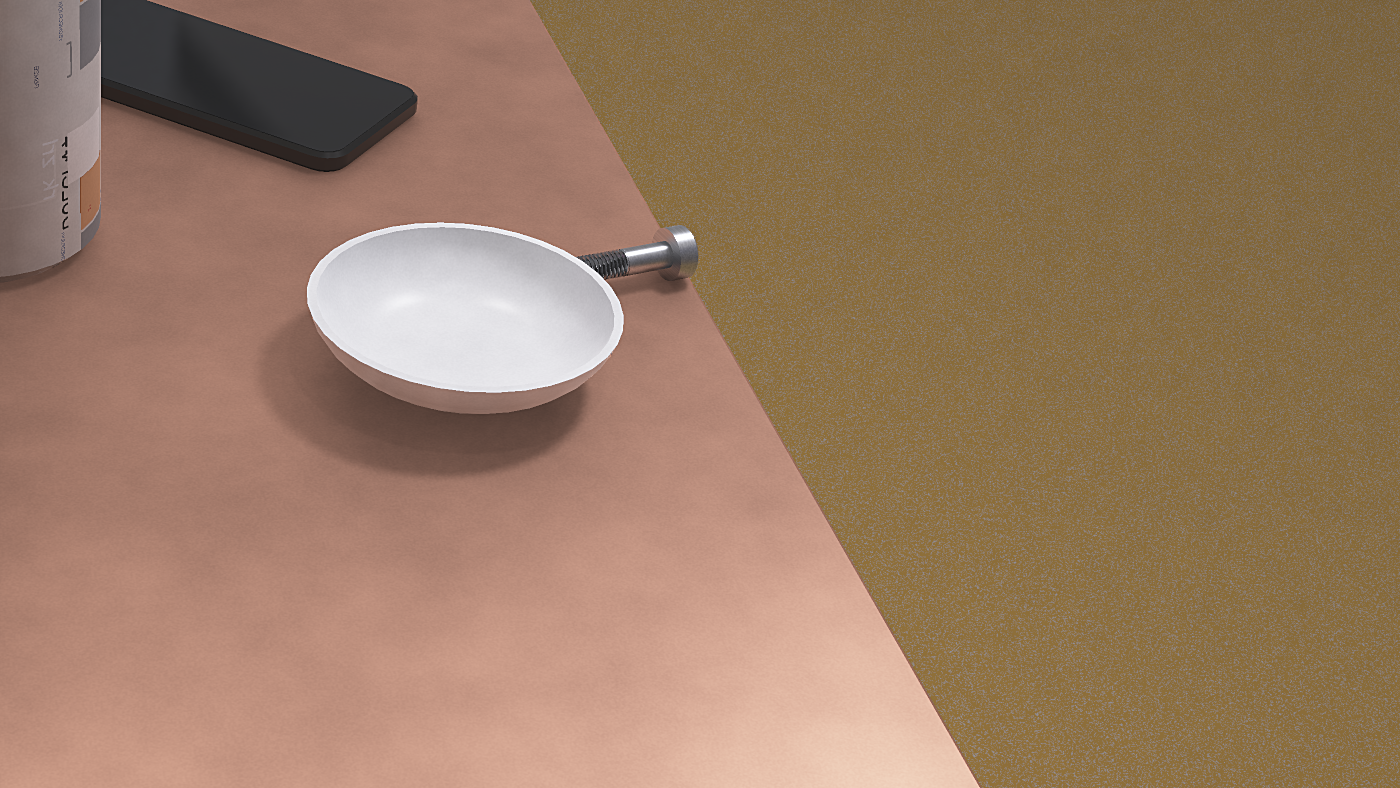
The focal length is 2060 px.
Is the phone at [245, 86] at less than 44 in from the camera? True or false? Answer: true
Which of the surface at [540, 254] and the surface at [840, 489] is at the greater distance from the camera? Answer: the surface at [840, 489]
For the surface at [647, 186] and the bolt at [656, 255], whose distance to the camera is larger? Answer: the surface at [647, 186]
